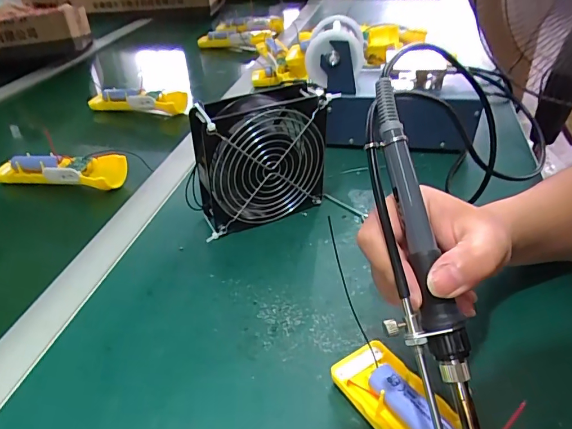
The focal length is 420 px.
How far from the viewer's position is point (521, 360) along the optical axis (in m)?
0.30

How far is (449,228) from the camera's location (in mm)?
236

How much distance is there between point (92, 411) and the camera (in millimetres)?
270

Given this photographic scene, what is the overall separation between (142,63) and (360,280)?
1.16 metres

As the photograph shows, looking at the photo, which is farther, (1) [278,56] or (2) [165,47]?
(2) [165,47]

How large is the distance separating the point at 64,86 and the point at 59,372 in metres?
0.63

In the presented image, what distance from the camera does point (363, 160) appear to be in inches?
19.86

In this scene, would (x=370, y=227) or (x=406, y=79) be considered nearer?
(x=370, y=227)

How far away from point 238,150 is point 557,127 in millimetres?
684

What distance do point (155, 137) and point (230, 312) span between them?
0.41 metres

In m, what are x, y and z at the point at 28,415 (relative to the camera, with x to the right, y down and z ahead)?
(-0.167, 0.130, 0.262)

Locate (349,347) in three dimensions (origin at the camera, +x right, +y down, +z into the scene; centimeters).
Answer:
(4.7, 9.7, 30.9)

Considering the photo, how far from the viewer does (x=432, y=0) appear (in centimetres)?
107.2

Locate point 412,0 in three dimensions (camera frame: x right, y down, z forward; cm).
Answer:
(31.8, -53.8, 106.8)

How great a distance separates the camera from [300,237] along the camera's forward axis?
408 mm

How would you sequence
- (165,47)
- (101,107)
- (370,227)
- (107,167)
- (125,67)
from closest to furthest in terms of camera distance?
(370,227)
(107,167)
(101,107)
(165,47)
(125,67)

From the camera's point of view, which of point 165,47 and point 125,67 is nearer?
point 165,47

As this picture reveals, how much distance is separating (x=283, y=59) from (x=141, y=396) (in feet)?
1.75

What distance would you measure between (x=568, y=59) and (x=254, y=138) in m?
0.65

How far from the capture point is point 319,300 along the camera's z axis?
344 mm

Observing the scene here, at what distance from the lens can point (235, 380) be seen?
0.947 ft

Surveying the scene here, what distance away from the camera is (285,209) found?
16.69 inches

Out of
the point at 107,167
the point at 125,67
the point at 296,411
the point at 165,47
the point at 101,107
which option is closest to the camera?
the point at 296,411
